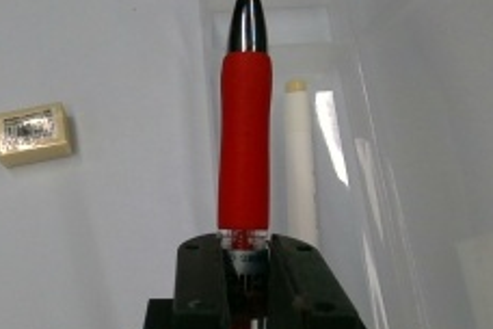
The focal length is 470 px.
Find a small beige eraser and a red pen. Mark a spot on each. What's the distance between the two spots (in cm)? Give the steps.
Small beige eraser: pixel (31, 133), depth ≈ 21.3 cm
Red pen: pixel (243, 141), depth ≈ 9.2 cm
Gap across the image ≈ 8.9 cm
Depth gap = 21.3 − 9.2 = 12.1 cm
Straight-line distance = √(gap across the image² + depth gap²) = √(8.9² + 12.1²) = 15.0 cm
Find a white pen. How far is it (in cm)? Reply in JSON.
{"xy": [297, 163], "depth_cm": 22.0}
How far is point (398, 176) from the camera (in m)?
0.217
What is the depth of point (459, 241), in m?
0.207
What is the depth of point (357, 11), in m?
0.247
